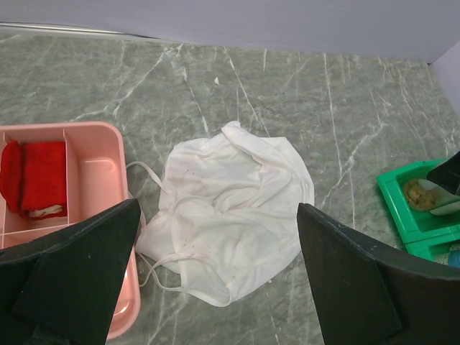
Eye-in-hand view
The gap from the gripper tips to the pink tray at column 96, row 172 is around 0.304 metres.
